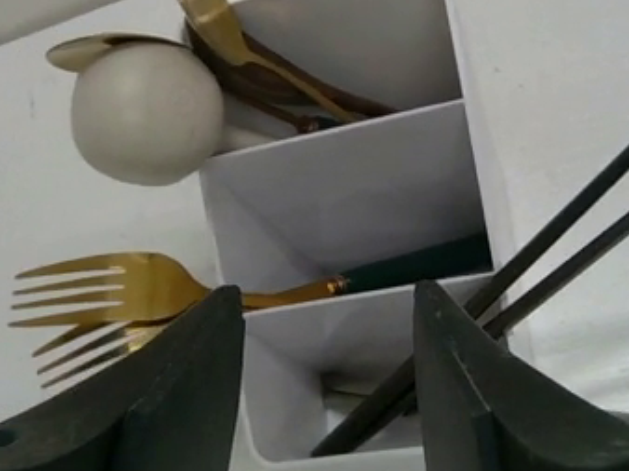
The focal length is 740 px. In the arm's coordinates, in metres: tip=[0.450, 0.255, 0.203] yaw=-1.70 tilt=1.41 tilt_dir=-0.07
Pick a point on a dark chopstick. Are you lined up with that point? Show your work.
Dark chopstick: at (393, 395)
Where the gripper would land if it went straight down: (489, 461)
Error right in the picture ≈ -0.022 m
Error up in the picture ≈ 0.013 m
Picture right, in the arm's axes = (cos(yaw), sin(yaw)) = (cos(-1.70), sin(-1.70)) = (-0.129, -0.992)
Picture up, in the arm's axes = (-sin(yaw), cos(yaw)) = (0.992, -0.129)
Move = error right × picture right + error up × picture up = -0.022 × (-0.129, -0.992) + 0.013 × (0.992, -0.129) = (0.016, 0.020) m
New position = tip + move = (0.450, 0.255) + (0.016, 0.020) = (0.466, 0.275) m
Length of the move = √(0.016² + 0.020²) = 0.026 m
Lined up (within 0.02 m)? 0.026 ≥ 0.02, so no
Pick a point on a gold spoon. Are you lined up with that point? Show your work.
Gold spoon: at (203, 0)
Where the gripper would land if it went straight down: (489, 461)
Error right in the picture ≈ -0.048 m
Error up in the picture ≈ 0.113 m
Picture right, in the arm's axes = (cos(yaw), sin(yaw)) = (cos(-1.70), sin(-1.70)) = (-0.129, -0.992)
Picture up, in the arm's axes = (-sin(yaw), cos(yaw)) = (0.992, -0.129)
Move = error right × picture right + error up × picture up = -0.048 × (-0.129, -0.992) + 0.113 × (0.992, -0.129) = (0.118, 0.033) m
New position = tip + move = (0.450, 0.255) + (0.118, 0.033) = (0.568, 0.288) m
Length of the move = √(0.118² + 0.033²) = 0.123 m
Lined up (within 0.02 m)? 0.123 ≥ 0.02, so no
